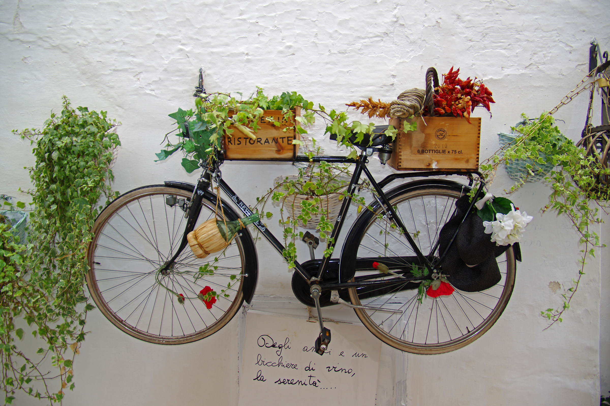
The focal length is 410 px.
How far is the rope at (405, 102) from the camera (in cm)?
162.0
